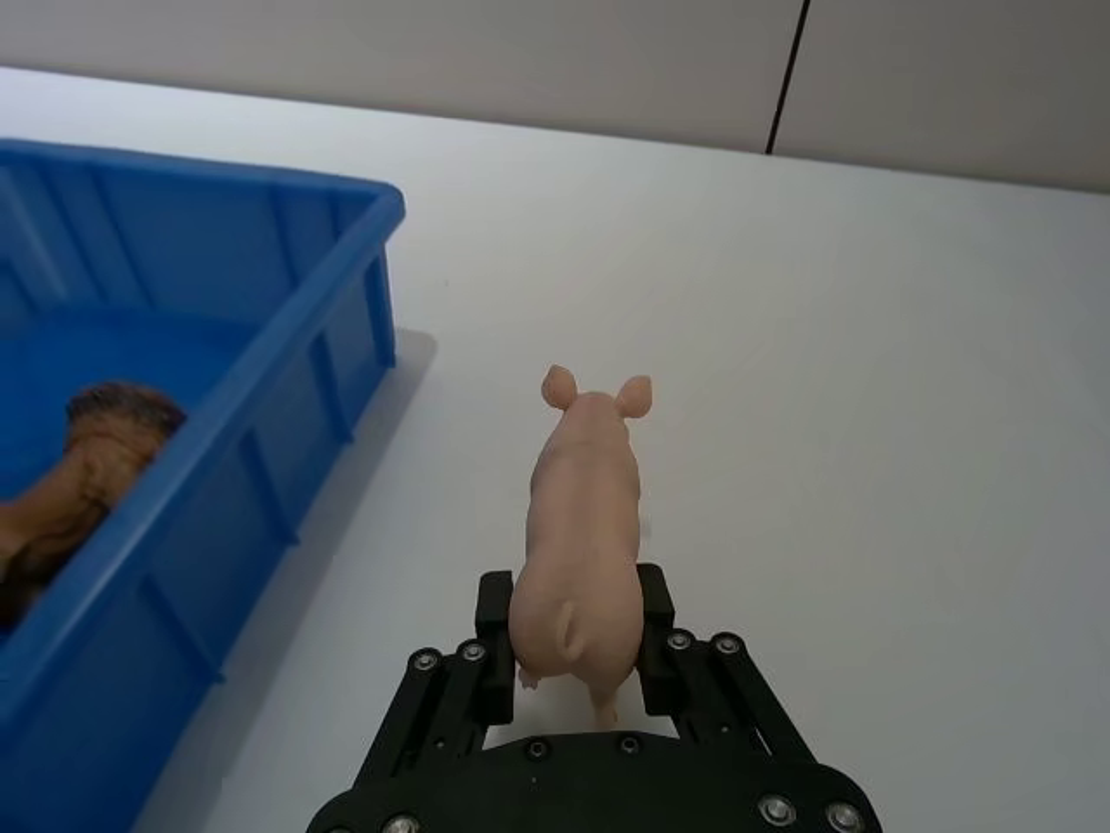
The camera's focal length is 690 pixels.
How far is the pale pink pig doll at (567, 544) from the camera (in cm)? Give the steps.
True span: about 2.6 cm
Opposite edges: (527, 540), (637, 552)
Apparent span = sqrt((637 - 527)^2 + (552 - 540)^2) = 111 px
Depth = focal length * true span / apparent span = 690 * 2.6 / 111 = 16.2 cm
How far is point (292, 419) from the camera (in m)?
0.21
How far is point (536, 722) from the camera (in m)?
0.19
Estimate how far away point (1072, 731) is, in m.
0.19
